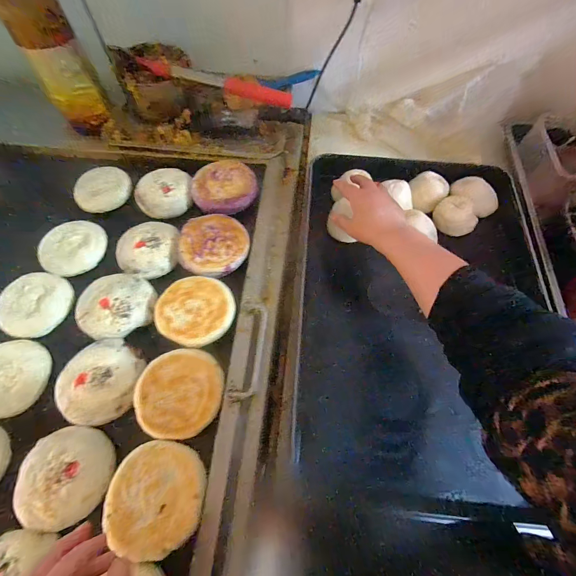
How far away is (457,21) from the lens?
0.566 metres

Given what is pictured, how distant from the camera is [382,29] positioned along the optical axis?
55.8 cm

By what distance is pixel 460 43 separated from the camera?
0.590m

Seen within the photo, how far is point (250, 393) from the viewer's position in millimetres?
375

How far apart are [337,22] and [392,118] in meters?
0.220

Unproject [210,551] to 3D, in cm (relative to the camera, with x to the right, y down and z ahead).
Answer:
(-8.2, 28.2, 32.2)

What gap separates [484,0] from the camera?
545 mm

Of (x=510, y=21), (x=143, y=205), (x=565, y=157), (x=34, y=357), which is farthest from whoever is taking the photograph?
(x=565, y=157)

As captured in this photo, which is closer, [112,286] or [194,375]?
[194,375]

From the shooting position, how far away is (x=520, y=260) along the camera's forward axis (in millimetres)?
536

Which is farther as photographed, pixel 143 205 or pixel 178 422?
pixel 143 205

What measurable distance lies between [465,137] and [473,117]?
40 millimetres

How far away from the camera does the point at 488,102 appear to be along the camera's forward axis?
62.8cm

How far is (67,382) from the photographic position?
381 mm

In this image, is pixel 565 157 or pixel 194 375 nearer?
pixel 194 375

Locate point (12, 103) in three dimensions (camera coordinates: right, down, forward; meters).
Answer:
(-0.811, -0.541, 0.886)

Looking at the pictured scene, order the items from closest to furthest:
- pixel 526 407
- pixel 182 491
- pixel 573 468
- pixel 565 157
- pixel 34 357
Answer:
1. pixel 573 468
2. pixel 526 407
3. pixel 182 491
4. pixel 34 357
5. pixel 565 157

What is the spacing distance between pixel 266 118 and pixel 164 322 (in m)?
0.453

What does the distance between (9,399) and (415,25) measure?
878mm

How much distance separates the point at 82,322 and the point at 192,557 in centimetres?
31.8

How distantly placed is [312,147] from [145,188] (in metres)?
0.394

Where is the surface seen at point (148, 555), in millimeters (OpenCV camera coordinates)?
(-143, 274, 309)

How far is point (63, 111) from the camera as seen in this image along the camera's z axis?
558 millimetres
